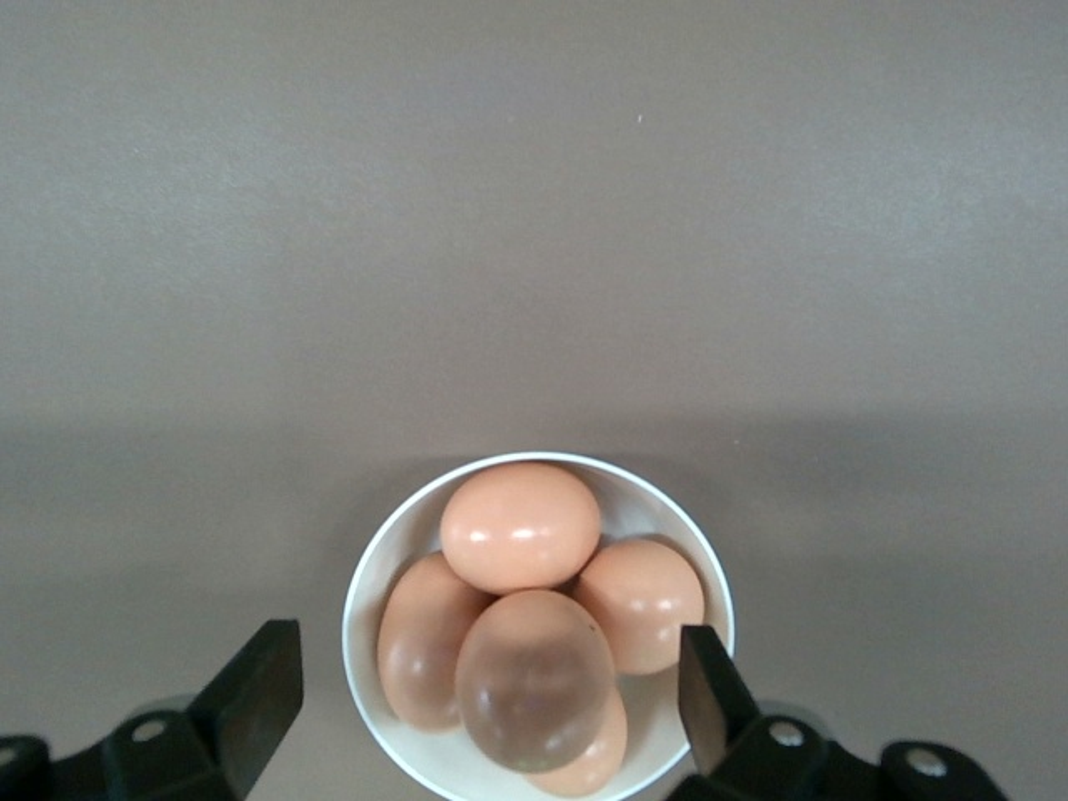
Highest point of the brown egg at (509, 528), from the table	47mm.
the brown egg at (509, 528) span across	49mm.
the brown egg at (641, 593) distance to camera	195mm.
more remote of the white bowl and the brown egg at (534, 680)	The white bowl.
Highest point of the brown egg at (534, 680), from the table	76mm.
